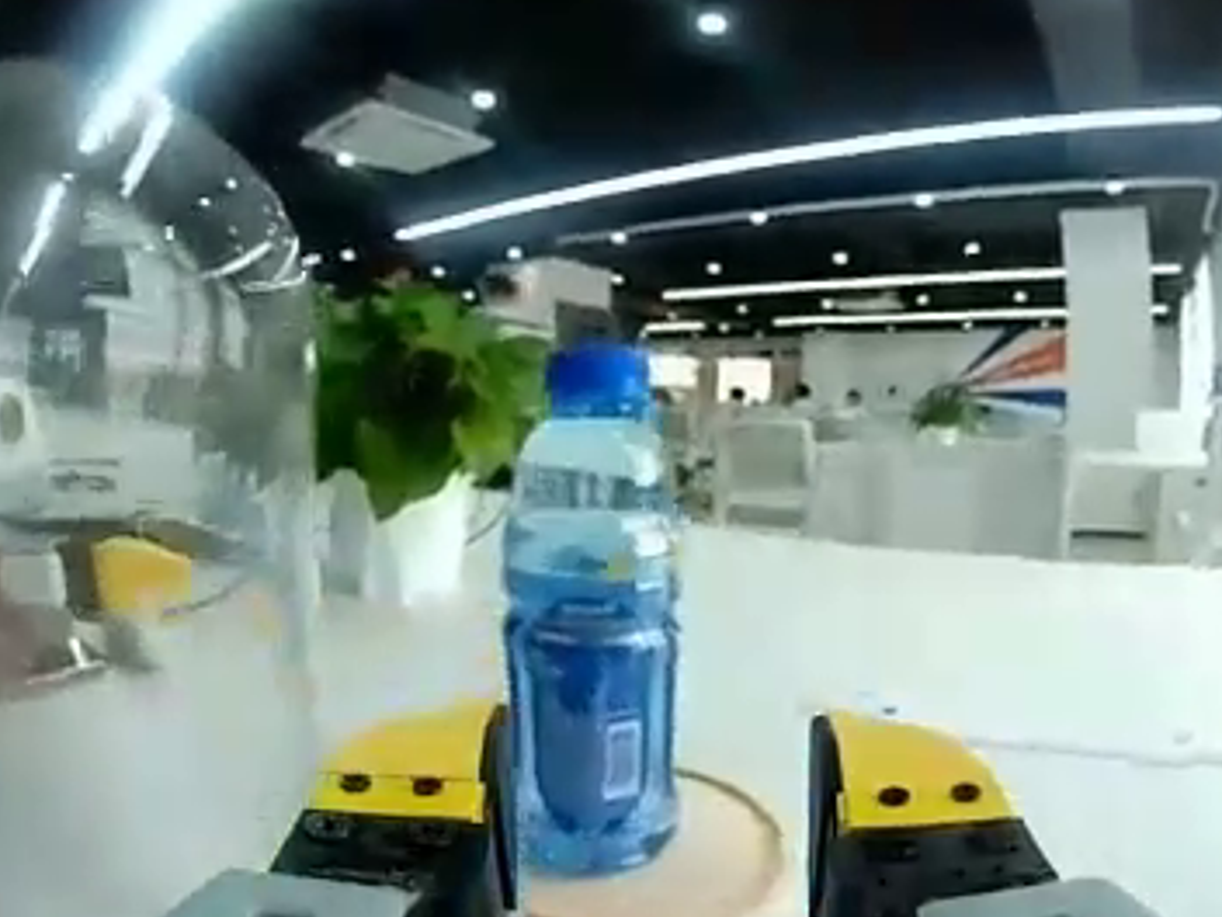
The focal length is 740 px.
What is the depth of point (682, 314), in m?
5.202
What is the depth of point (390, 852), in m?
0.061
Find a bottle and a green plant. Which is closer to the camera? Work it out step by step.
Bottle: at (591, 640), depth ≈ 24.3 cm
Green plant: at (432, 397), depth ≈ 61.3 cm
Depths: 24.3 < 61.3
Closer: bottle
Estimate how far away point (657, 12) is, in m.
3.132
